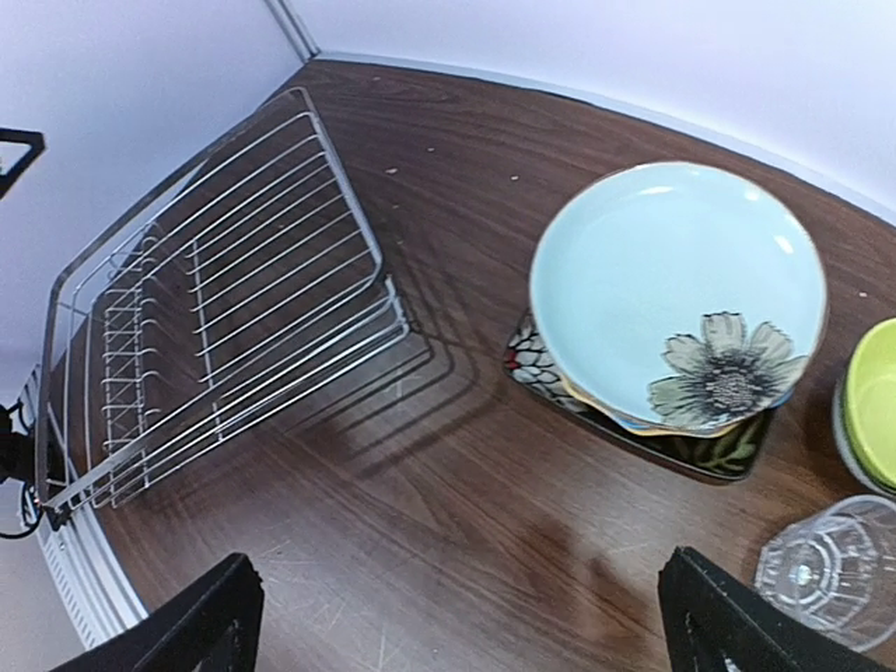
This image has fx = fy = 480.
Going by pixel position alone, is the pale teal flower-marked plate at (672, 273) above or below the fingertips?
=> Above.
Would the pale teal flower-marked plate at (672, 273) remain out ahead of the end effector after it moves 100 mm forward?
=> Yes.
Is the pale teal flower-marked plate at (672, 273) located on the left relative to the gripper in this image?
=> No.
